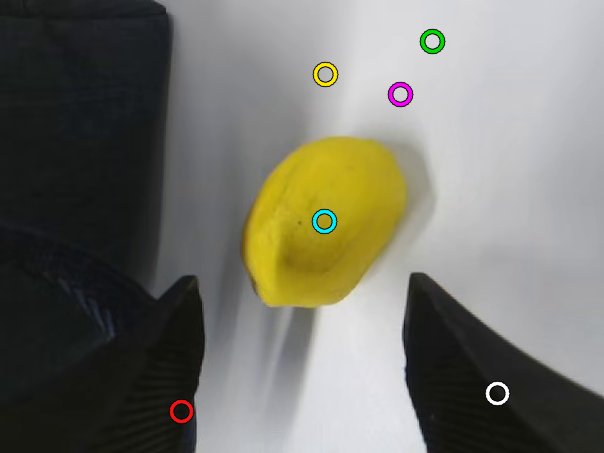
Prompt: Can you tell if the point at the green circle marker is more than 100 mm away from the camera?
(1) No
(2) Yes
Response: 2

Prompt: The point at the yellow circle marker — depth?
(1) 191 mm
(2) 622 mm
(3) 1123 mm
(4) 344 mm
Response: 1

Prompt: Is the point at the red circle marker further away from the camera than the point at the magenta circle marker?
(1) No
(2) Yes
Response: 1

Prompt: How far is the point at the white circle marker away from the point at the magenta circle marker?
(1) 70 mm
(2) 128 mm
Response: 2

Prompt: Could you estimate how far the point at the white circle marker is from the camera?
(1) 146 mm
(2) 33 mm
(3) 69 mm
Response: 3

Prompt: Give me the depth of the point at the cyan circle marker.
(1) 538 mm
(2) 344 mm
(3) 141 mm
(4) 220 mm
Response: 3

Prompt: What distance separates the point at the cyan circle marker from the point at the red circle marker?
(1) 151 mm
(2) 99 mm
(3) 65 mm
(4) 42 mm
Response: 3

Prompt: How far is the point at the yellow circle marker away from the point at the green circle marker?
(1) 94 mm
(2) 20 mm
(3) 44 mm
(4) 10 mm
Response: 3

